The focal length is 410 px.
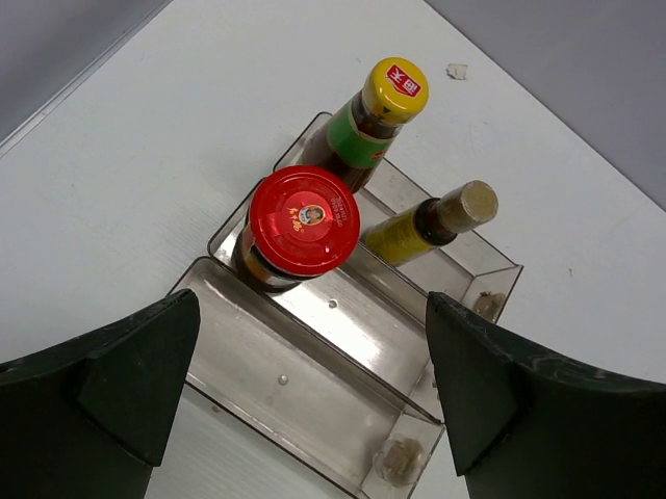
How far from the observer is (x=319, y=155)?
0.893 ft

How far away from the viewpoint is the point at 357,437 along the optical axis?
356mm

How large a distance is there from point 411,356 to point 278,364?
0.417 feet

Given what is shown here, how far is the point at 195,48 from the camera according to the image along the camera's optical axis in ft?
1.25

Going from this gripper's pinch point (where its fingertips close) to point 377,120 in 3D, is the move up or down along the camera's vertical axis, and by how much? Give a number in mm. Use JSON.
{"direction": "up", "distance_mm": 88}

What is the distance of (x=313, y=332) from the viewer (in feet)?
0.99

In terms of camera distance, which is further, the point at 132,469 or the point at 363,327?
the point at 363,327

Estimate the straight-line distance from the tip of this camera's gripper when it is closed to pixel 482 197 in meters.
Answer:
0.16

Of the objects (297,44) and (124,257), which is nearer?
(124,257)

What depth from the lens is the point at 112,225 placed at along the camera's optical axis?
0.33 meters

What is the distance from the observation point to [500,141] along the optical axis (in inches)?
18.48

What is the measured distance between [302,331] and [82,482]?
0.28m

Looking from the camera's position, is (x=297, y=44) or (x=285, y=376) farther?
(x=297, y=44)

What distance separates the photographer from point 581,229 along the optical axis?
481 millimetres

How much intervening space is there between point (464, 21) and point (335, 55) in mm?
172

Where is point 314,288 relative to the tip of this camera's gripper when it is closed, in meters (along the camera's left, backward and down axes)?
(0.004, -0.221, 0.015)

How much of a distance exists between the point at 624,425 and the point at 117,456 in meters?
0.10

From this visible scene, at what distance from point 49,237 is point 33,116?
0.10 m

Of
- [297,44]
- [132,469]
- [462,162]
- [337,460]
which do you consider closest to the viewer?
[132,469]

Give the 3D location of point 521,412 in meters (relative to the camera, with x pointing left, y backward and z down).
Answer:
(-0.036, -0.074, 0.029)

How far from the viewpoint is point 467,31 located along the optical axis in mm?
479

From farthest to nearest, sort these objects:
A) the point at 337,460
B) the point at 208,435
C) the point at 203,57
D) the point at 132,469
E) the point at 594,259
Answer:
the point at 594,259, the point at 203,57, the point at 337,460, the point at 208,435, the point at 132,469

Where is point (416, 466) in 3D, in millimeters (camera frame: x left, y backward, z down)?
(-69, -304, 160)

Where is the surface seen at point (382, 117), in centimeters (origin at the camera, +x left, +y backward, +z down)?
(-3.0, -21.2, -7.0)

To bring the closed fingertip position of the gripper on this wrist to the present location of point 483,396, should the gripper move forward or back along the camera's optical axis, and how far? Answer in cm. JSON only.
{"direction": "back", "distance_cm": 5.7}

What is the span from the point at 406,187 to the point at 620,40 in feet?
0.90

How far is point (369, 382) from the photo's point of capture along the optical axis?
0.37m
